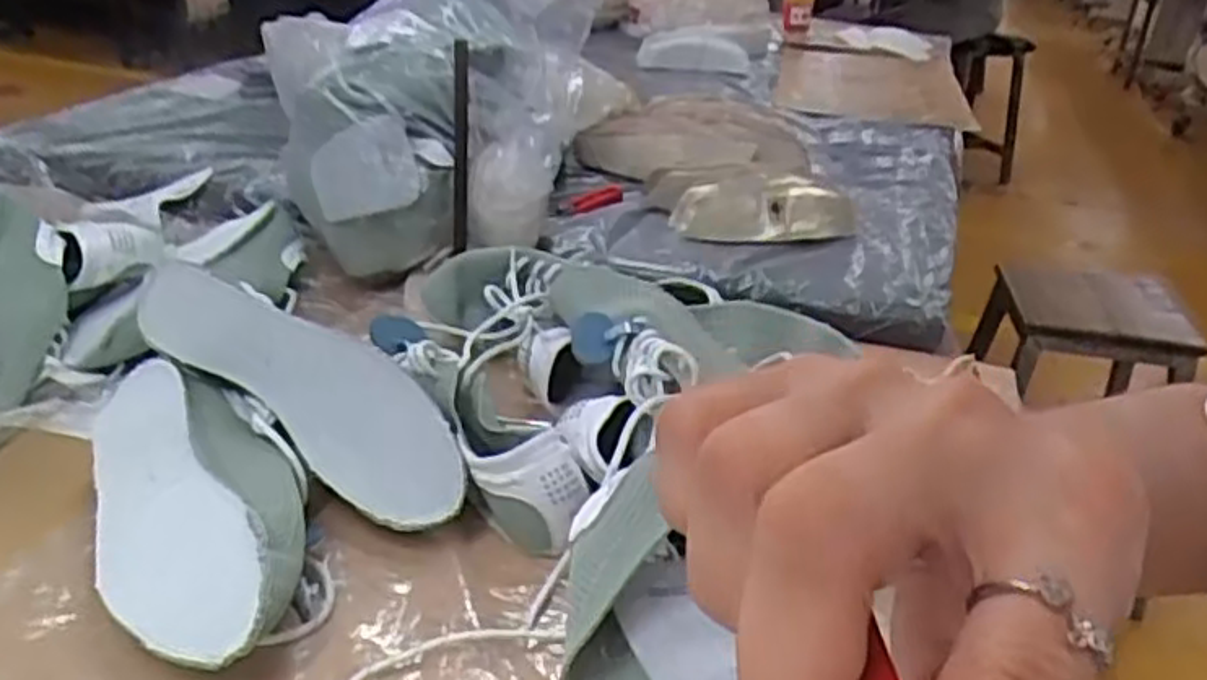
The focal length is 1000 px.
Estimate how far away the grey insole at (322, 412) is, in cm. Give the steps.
Endpoints: (156, 265), (461, 506)
Actual size ~ 23.0 cm
Size in pixels = sqrt((461 - 156)**2 + (506 - 265)**2) = 389 px
Distance from the camera = focal length * actual size / size in pixels = 1000 * 23.0 / 389 = 59.1 cm
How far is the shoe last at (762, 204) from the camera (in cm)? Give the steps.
Endpoints: (670, 214), (852, 208)
Actual size ~ 17.8 cm
Size in pixels = sqrt((852 - 670)**2 + (214 - 208)**2) = 182 px
Distance from the camera = focal length * actual size / size in pixels = 1000 * 17.8 / 182 = 97.8 cm
